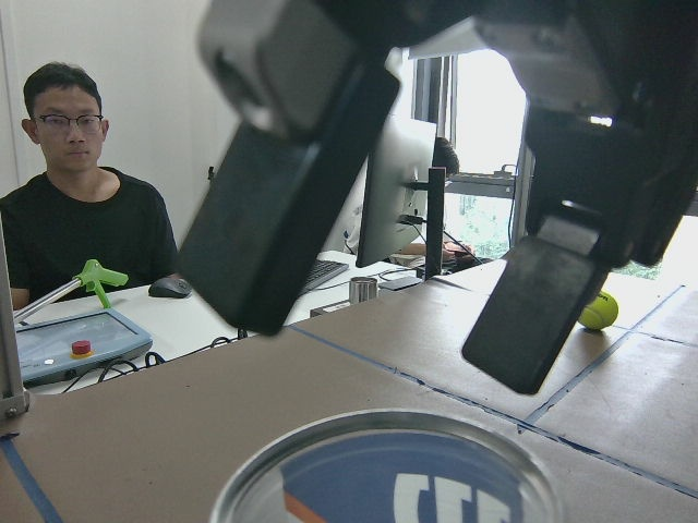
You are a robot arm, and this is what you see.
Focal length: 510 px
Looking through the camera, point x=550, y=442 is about 20.1 inches away.
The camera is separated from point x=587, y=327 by 32.5 inches.
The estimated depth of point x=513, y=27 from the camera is 4.5 inches.
